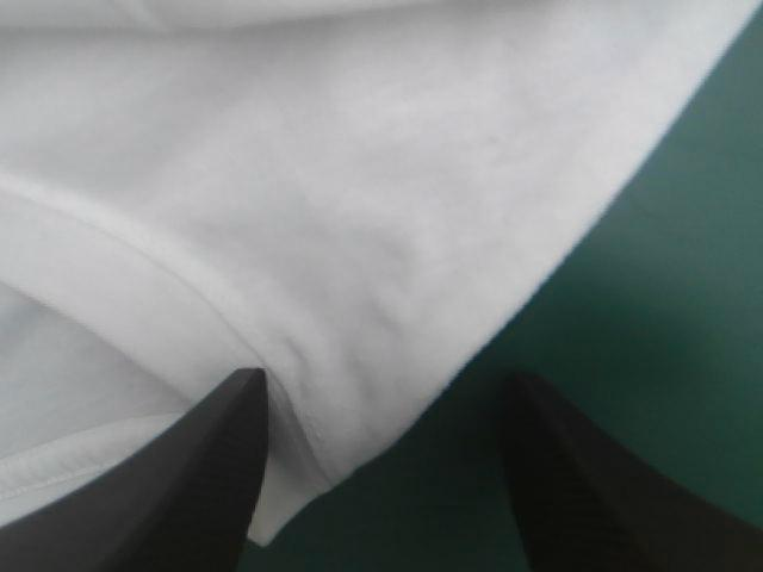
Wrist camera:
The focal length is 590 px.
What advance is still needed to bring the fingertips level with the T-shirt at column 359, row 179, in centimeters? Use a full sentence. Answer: Along where the gripper points, the separation between its tips and the T-shirt at column 359, row 179 is 1.2cm.
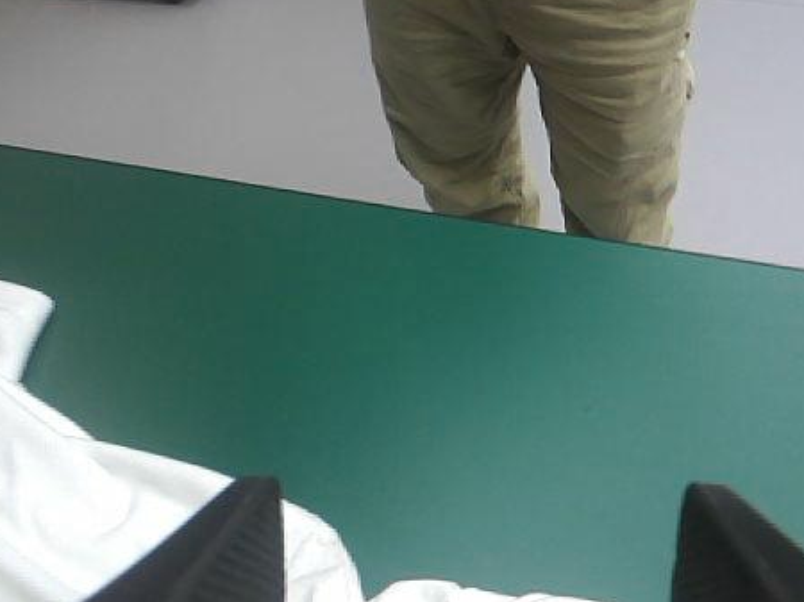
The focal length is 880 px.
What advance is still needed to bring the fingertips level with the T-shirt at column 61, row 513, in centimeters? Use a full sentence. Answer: Along where the gripper points, the separation between its tips and the T-shirt at column 61, row 513 is 29.2cm.
